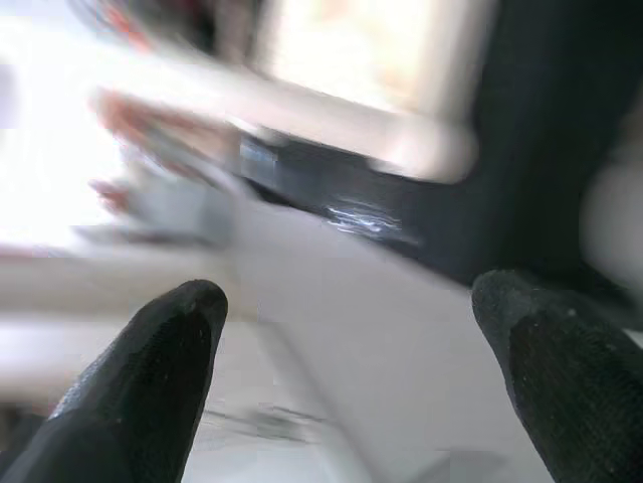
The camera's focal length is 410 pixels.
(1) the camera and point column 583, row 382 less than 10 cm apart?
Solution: yep
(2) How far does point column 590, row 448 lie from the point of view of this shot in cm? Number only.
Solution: 6.4
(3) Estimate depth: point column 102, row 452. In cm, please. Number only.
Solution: 6.2
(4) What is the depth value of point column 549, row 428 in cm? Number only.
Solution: 7.3
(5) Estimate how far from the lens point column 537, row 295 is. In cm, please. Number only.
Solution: 8.0
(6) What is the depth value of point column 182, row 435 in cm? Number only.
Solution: 7.2
